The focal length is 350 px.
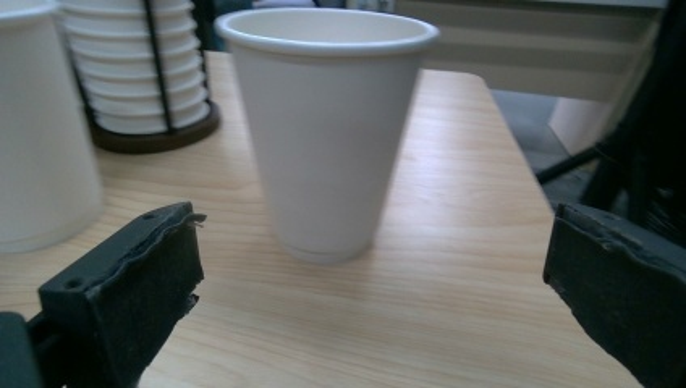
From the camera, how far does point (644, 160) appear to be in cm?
115.3

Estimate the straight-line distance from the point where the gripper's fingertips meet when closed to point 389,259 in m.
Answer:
0.081

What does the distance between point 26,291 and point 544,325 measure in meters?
0.234

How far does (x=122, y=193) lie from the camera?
226mm

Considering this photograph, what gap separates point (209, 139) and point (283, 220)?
0.159m

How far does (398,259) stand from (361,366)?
2.50 inches

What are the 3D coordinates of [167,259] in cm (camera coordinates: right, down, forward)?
(-3.3, 1.3, 6.7)

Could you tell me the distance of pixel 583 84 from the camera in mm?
1485

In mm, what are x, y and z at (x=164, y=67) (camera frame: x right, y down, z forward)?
(-126, -90, 248)

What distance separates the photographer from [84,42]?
0.236 meters

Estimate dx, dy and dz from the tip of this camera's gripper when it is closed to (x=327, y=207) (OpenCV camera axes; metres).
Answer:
(-0.015, 0.000, 0.044)

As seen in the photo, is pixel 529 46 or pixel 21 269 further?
pixel 529 46

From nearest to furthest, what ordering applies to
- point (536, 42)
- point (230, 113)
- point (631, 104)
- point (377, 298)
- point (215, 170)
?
1. point (377, 298)
2. point (215, 170)
3. point (230, 113)
4. point (631, 104)
5. point (536, 42)

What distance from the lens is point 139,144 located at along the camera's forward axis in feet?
0.868

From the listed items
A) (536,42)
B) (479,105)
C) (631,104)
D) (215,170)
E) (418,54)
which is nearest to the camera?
(418,54)

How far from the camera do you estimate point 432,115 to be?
14.22 inches

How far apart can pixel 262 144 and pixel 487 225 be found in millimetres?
144

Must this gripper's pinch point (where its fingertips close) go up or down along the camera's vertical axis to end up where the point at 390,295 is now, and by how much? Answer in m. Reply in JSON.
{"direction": "down", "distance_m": 0.041}

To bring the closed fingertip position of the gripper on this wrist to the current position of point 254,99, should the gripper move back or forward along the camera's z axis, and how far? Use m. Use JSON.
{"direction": "forward", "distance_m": 0.022}

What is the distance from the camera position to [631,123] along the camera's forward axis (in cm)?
115.0

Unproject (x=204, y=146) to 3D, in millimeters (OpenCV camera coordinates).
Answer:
(-111, -38, 284)

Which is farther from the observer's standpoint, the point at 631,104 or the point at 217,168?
the point at 631,104

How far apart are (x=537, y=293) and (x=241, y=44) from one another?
17.2cm

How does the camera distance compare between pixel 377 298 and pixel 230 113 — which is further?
pixel 230 113

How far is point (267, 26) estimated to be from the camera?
166 millimetres

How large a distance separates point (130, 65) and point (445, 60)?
59.38 inches

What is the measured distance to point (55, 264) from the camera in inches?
6.85
